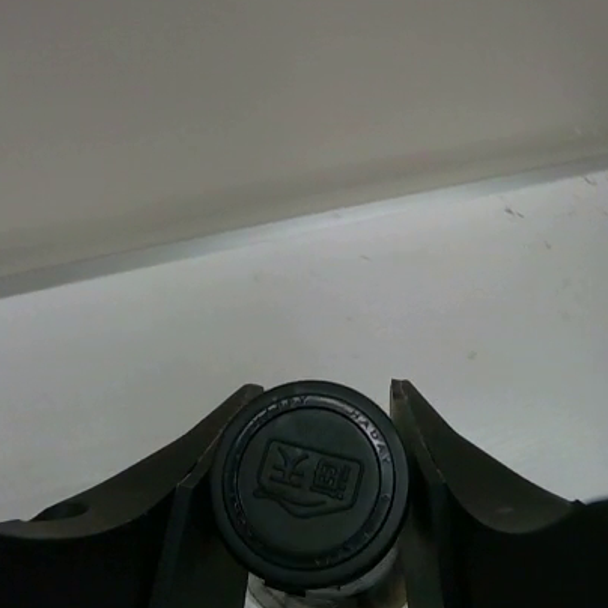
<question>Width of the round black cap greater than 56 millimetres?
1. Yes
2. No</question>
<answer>2. No</answer>
